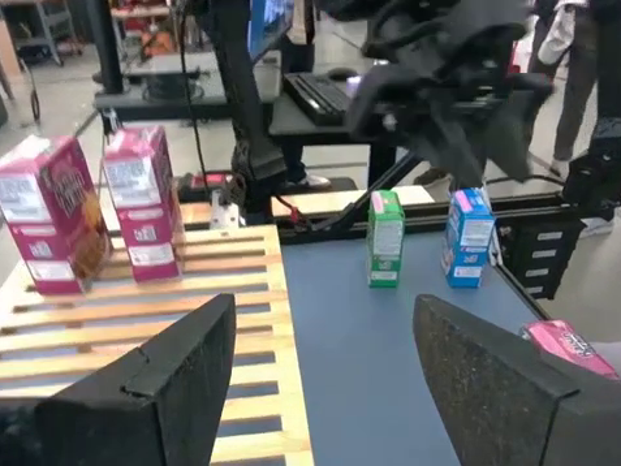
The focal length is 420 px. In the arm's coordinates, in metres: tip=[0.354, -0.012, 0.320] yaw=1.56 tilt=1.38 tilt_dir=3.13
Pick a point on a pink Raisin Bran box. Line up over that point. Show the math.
Pink Raisin Bran box: pixel (39, 176)
Spot straight below the gripper: below the picture
Gap right in the picture ~ -0.194 m
Gap up in the picture ~ 0.205 m
Picture right, in the arm's axes = (cos(yaw), sin(yaw)) = (cos(1.56), sin(1.56)) = (0.011, 1.000)
Picture up, in the arm's axes = (-sin(yaw), cos(yaw)) = (-1.000, 0.011)
Move = gap right * picture right + gap up * picture up = -0.194 * (0.011, 1.000) + 0.205 * (-1.000, 0.011) = (-0.207, -0.192) m
Target = tip + move = (0.354, -0.012) + (-0.207, -0.192) = (0.147, -0.204) m
Distance to move = sqrt((-0.207)**2 + (-0.192)**2) = 0.282 m
Lined up before moving (within 0.02 m)? 0.282 >= 0.02, so no
